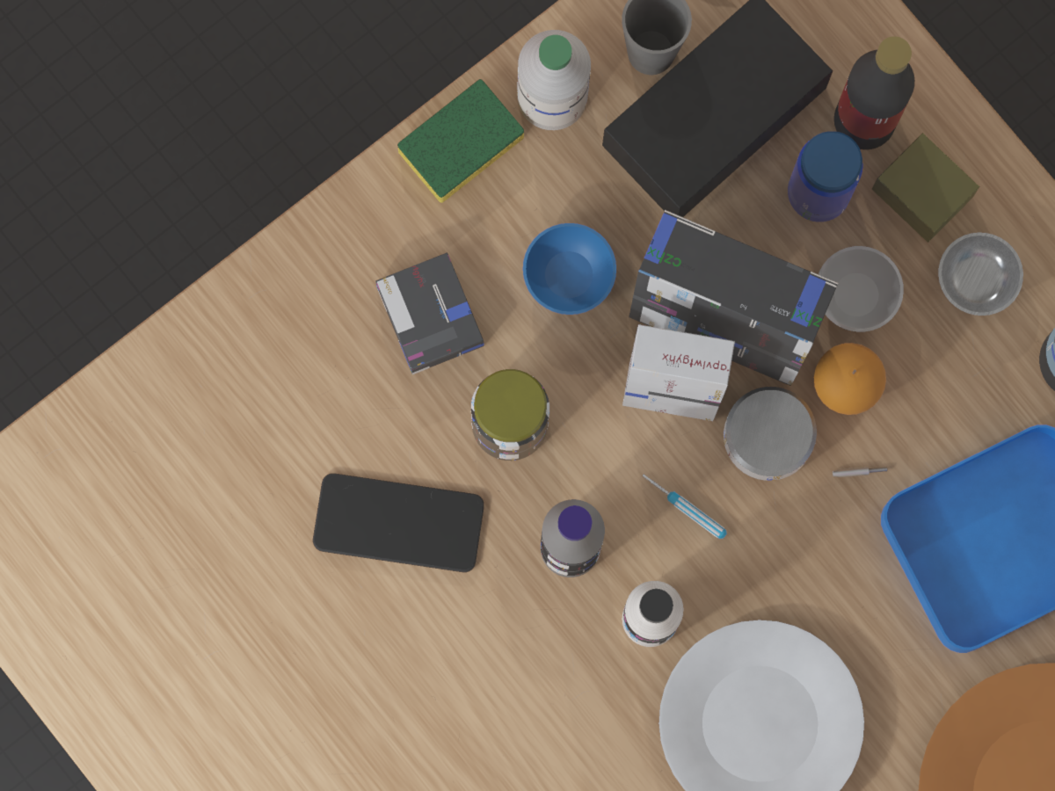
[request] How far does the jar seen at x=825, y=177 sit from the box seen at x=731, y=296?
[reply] roughly 0.18 metres
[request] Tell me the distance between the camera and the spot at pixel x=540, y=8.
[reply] roughly 3.89 metres
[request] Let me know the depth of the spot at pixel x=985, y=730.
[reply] roughly 2.96 metres
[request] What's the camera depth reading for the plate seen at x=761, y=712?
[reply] roughly 2.96 metres
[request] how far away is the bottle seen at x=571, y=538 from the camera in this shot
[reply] roughly 2.81 metres
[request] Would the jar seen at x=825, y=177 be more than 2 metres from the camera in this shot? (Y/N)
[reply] Y
